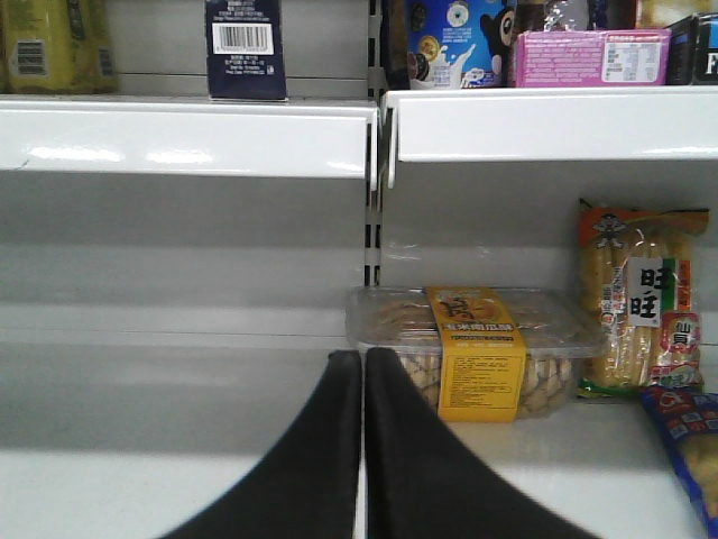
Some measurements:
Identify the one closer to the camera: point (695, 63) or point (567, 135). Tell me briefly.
Looking at point (695, 63) and point (567, 135), what sits nearer the lens is point (567, 135).
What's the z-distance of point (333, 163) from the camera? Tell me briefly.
Point (333, 163) appears at a camera distance of 25.2 centimeters.
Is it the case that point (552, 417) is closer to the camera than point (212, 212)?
Yep.
